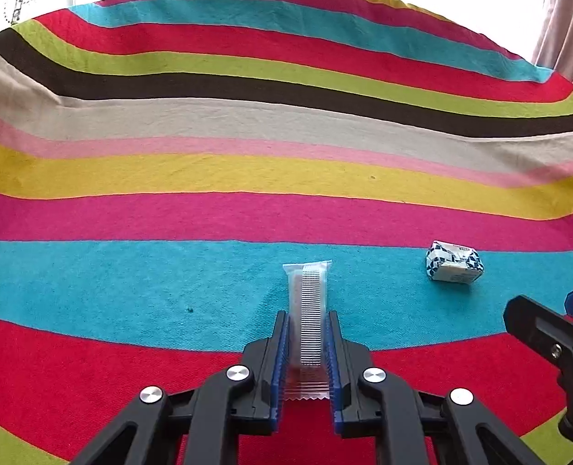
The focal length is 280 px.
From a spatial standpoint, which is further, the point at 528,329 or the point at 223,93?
the point at 223,93

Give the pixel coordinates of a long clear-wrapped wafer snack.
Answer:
(307, 304)

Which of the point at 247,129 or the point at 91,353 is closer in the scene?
the point at 91,353

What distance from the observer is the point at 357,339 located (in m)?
0.13

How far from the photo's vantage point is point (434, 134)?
277mm

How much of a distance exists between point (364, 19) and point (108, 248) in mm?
443

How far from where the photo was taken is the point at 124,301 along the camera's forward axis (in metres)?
0.13

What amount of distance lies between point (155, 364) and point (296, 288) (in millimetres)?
78

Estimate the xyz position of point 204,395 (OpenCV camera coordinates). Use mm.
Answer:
(-22, 42, 63)

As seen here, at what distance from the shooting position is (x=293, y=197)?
0.627ft

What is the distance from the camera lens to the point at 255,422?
0.06 meters

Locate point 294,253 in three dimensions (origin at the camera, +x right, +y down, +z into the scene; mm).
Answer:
(5, 12, 160)

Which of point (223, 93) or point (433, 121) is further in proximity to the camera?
point (433, 121)

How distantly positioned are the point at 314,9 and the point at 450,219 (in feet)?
1.17

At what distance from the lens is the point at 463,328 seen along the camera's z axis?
13.2 cm

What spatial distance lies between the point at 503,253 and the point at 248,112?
0.26 metres

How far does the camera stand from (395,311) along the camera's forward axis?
139 millimetres

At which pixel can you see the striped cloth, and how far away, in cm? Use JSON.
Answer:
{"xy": [261, 166], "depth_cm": 21.1}

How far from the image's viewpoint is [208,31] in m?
0.30
